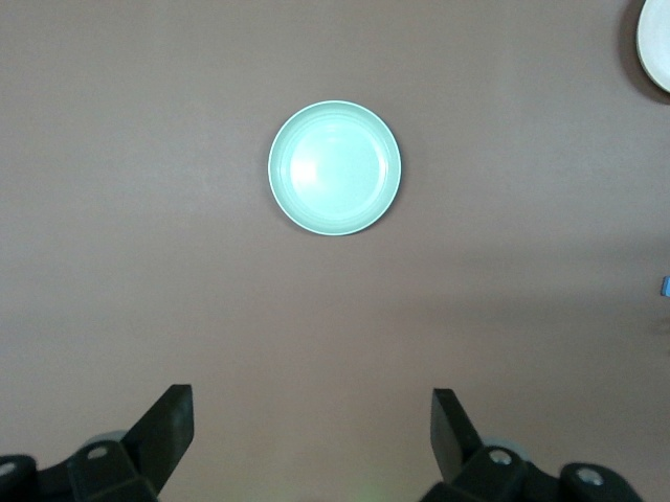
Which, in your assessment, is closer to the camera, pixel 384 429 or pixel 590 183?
pixel 590 183

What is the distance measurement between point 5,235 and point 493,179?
79.7cm

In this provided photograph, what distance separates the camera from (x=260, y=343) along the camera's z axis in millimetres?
676

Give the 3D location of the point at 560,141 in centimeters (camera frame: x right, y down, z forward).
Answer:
(34.3, -17.6, 62.1)

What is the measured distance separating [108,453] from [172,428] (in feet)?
0.092

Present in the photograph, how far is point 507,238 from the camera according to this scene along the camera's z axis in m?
0.643

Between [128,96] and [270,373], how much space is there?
501 millimetres

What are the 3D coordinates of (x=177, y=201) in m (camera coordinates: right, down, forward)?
(-0.258, -0.087, 0.650)

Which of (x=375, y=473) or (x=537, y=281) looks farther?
(x=375, y=473)

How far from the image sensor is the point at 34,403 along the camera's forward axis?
701 millimetres

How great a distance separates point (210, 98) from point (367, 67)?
0.247 m

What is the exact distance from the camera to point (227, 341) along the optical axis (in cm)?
67.7

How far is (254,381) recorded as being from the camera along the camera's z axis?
68.5cm

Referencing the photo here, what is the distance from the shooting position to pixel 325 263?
656mm

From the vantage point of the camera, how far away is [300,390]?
685mm

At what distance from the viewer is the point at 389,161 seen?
616 millimetres

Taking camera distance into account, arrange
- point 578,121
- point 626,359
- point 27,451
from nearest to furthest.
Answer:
1. point 578,121
2. point 626,359
3. point 27,451

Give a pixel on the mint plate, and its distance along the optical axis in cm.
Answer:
[335, 167], 63.0 cm
